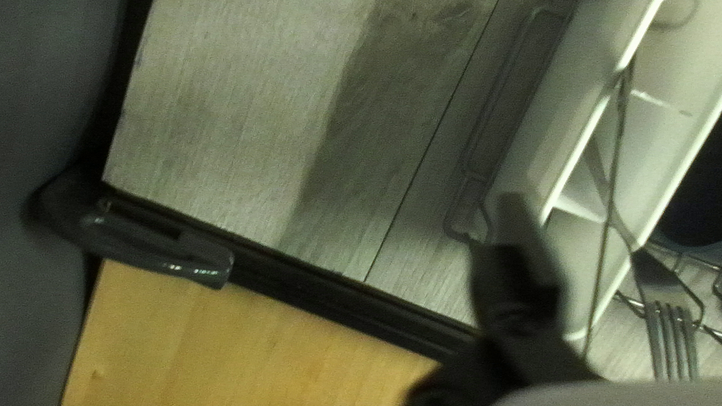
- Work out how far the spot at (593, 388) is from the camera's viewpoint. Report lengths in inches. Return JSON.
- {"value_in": 3.1}
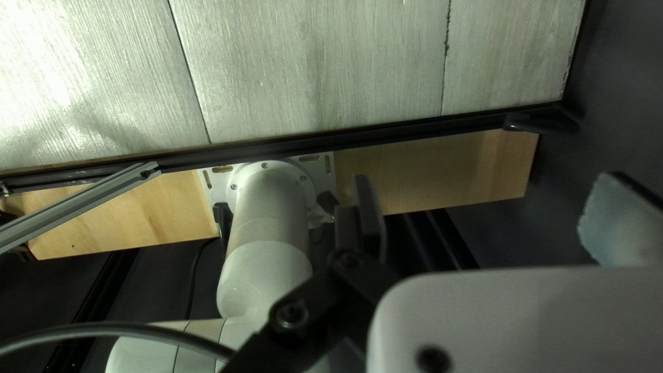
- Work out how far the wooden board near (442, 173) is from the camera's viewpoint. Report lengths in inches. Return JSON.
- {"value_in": 21.3}
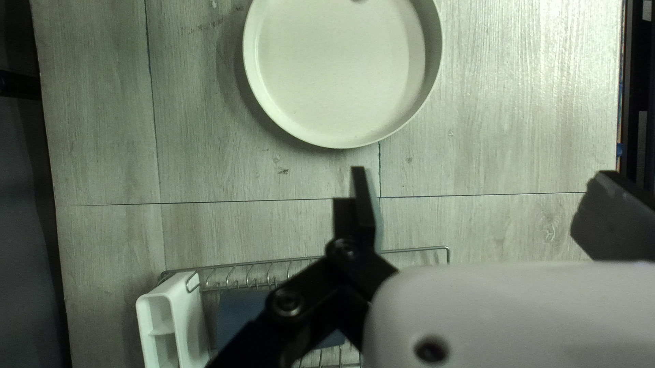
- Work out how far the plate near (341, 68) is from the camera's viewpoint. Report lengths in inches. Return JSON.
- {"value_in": 18.9}
